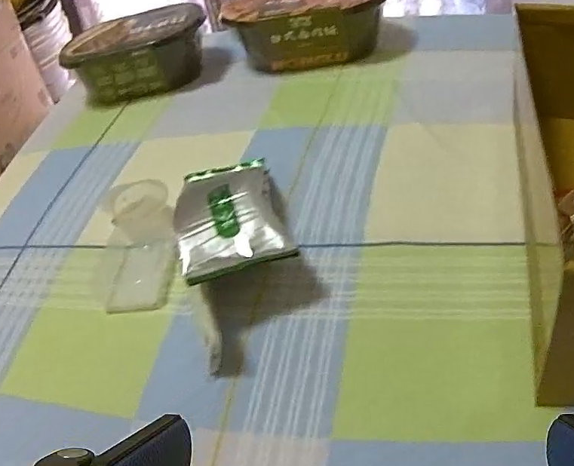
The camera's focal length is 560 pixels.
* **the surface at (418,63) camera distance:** 0.653 metres
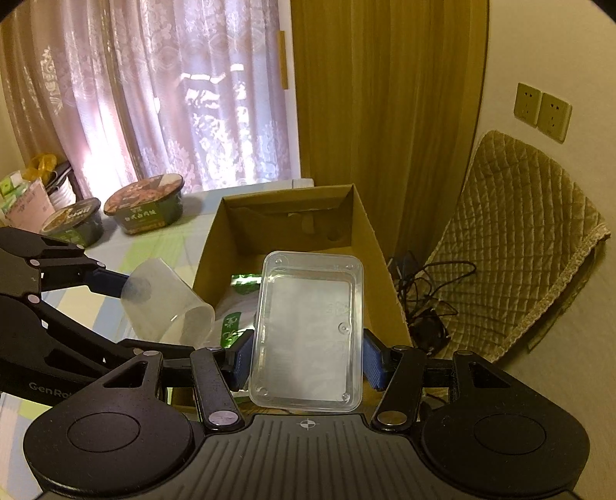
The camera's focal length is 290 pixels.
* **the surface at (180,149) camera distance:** 1.403 metres
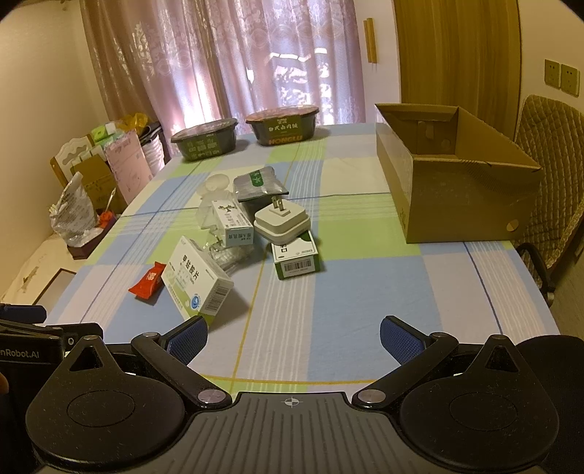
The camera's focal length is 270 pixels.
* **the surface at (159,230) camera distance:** 0.499 metres
